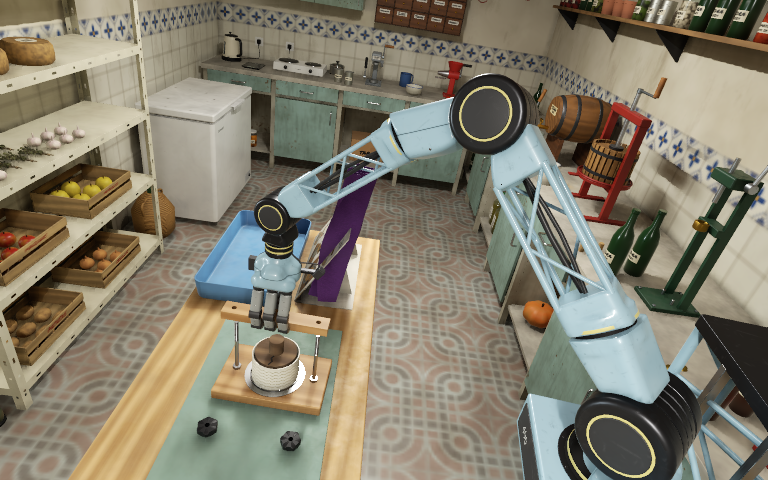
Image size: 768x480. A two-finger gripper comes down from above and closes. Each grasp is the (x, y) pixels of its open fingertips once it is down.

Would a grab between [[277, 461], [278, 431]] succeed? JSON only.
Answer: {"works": false, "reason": "slips"}

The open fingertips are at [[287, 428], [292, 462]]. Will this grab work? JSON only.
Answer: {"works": true}

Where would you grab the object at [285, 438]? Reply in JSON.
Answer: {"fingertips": [[275, 445], [304, 445]]}

